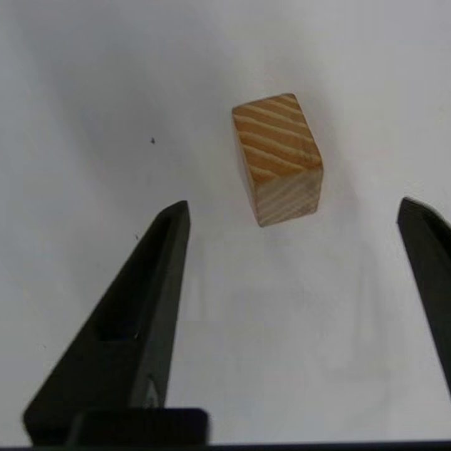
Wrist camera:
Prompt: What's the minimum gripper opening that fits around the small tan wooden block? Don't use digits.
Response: Twenty-five millimetres

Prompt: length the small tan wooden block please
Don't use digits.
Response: Forty-seven millimetres

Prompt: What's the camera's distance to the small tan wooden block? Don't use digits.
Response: One hundred thirty-four millimetres

